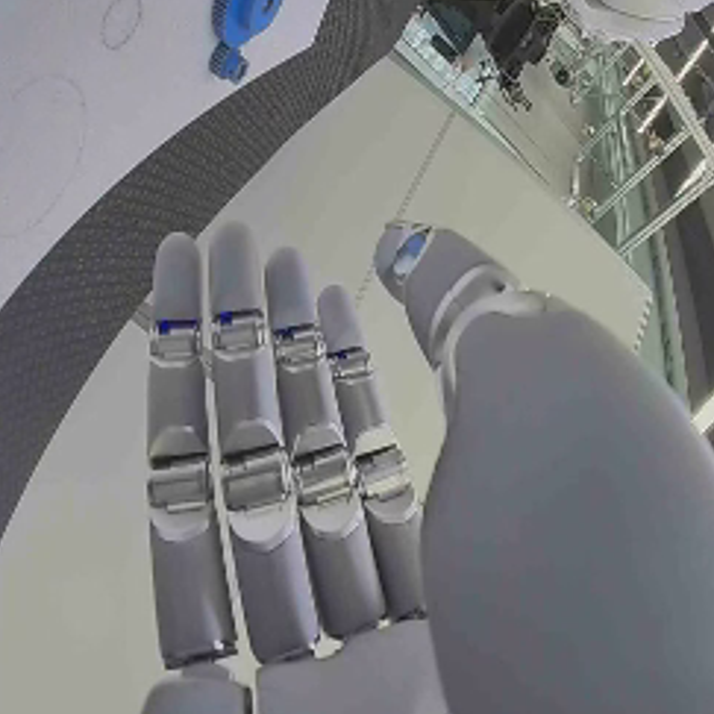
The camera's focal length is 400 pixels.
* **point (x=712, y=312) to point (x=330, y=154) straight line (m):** 2.552
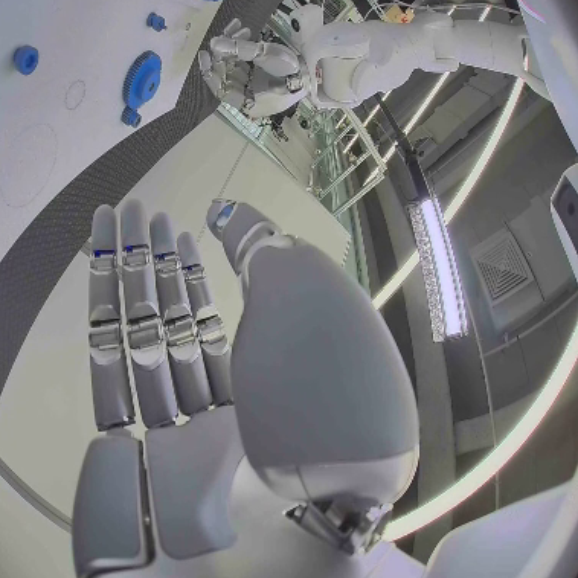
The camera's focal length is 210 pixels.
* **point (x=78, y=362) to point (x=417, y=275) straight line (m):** 2.849
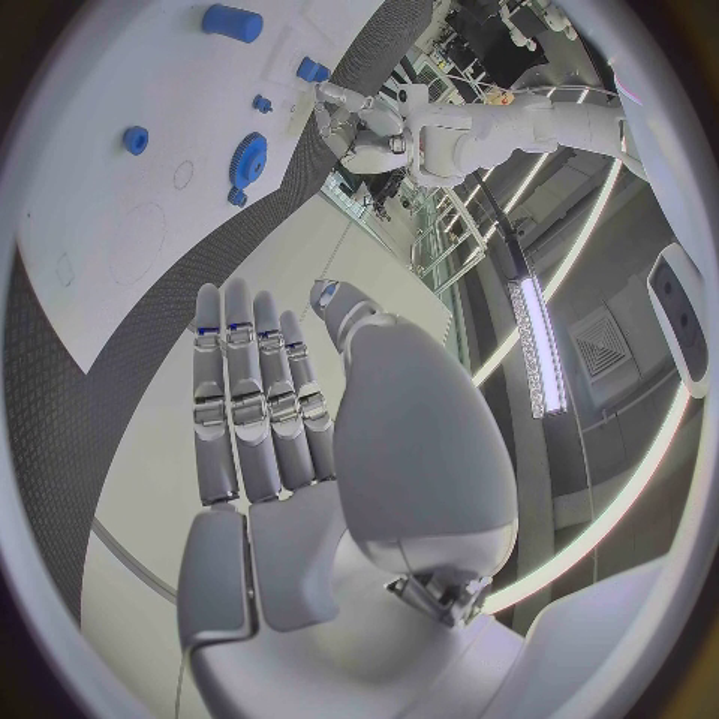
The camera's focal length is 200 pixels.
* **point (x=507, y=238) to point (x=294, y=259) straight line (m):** 1.096
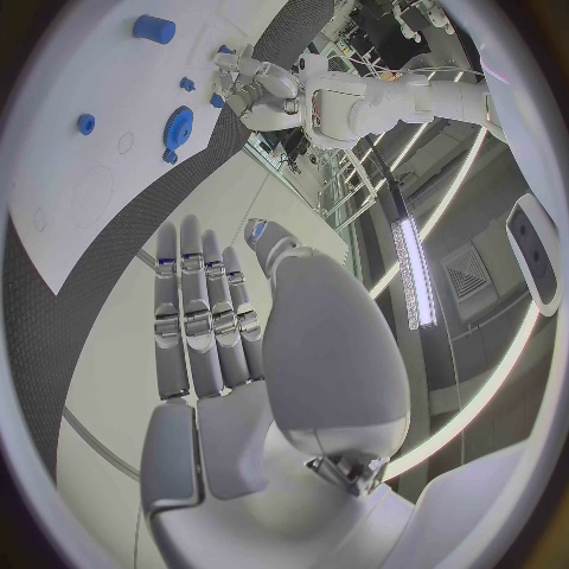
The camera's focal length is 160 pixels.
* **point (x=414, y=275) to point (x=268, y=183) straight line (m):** 1.148
